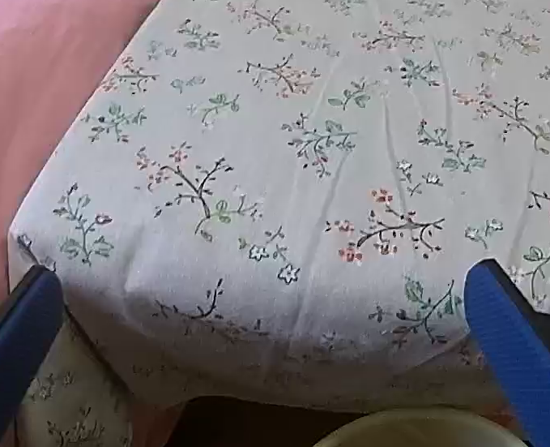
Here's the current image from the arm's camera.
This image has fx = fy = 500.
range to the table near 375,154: 0.28 meters
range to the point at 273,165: 0.27 meters
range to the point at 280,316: 0.23 meters
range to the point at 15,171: 0.27 meters
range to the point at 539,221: 0.24 meters
